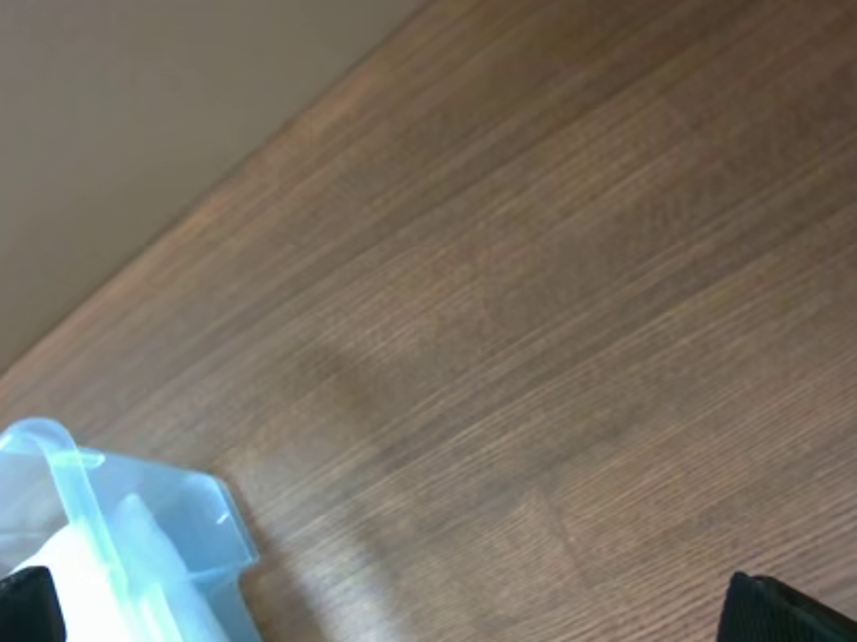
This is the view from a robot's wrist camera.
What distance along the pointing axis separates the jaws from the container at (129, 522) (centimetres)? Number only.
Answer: 17.6
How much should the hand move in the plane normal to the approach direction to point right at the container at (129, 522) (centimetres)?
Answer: 12.7 to the left and 12.7 down
